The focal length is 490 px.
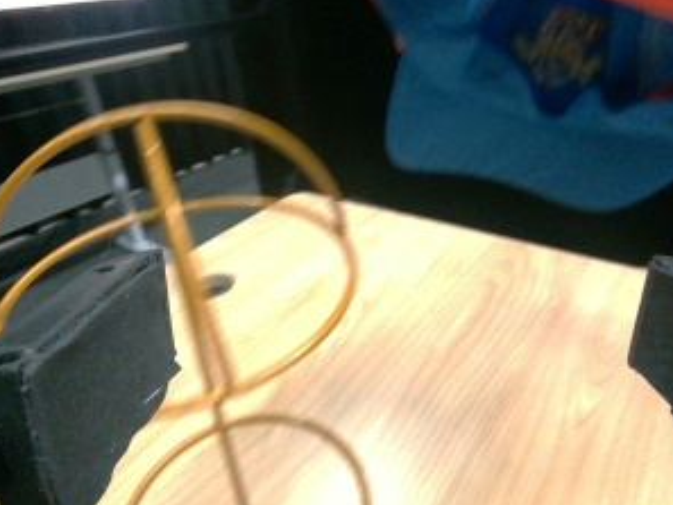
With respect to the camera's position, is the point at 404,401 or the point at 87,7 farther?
the point at 87,7

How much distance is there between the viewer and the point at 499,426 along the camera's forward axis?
35.7cm

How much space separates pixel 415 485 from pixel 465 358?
0.431 ft

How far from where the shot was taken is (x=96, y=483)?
0.223 feet

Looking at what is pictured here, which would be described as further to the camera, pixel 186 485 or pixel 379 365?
pixel 379 365

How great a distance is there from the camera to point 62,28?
1.866 meters

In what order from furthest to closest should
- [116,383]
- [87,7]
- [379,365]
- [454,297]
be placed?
1. [87,7]
2. [454,297]
3. [379,365]
4. [116,383]

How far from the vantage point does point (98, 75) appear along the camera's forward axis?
206.0cm

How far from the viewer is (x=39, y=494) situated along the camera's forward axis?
5.7 centimetres

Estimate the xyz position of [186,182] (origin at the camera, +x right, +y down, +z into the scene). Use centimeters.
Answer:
(-74.5, -35.1, 249.6)

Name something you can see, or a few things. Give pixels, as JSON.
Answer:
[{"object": "stand", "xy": [171, 236]}]

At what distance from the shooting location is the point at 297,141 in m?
1.623

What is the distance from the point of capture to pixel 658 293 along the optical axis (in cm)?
8.3

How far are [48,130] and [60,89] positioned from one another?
156 mm

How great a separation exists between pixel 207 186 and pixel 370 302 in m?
2.053

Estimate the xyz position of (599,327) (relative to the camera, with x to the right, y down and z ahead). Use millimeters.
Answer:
(242, 69, 441)

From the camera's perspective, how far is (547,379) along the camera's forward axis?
1.290 feet

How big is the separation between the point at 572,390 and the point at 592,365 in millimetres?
38
